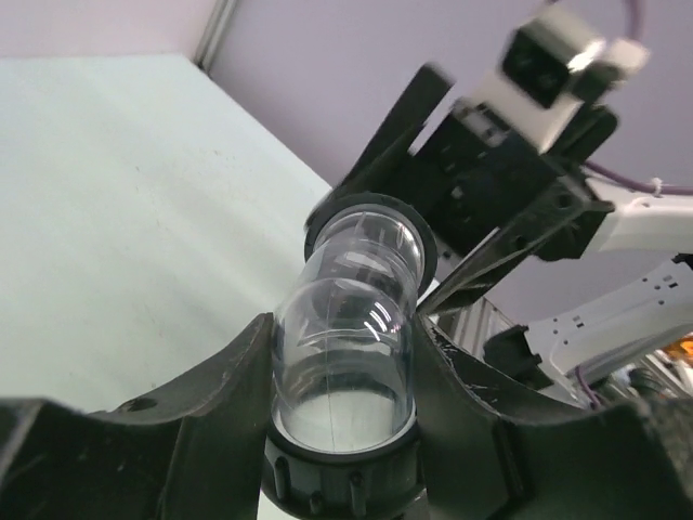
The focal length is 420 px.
Q: Estimate the distance that separates point (x=21, y=37) and point (x=521, y=349). Use millimeters.
A: About 781 millimeters
Q: How much distance separates the camera from point (x=528, y=202) (millimeters)?
A: About 239 millimeters
Q: What depth does the camera see point (x=21, y=37) at (millimeters)?
A: About 570 millimeters
Q: What's the depth of point (x=521, y=349) in this frame (millimeters)?
A: About 537 millimeters
Q: Pick the farther one: point (x=662, y=44) or point (x=323, y=443).
A: Point (x=662, y=44)
Q: How far is point (x=75, y=118) from where the picture was taken (millimeters)?
A: About 557 millimeters
Q: I want to know how far point (x=482, y=378) is from point (x=528, y=202). Use millimeters.
A: About 177 millimeters
Q: Compute the depth of point (x=482, y=378) in camera coordinates. Use millimeters.
A: About 89 millimeters
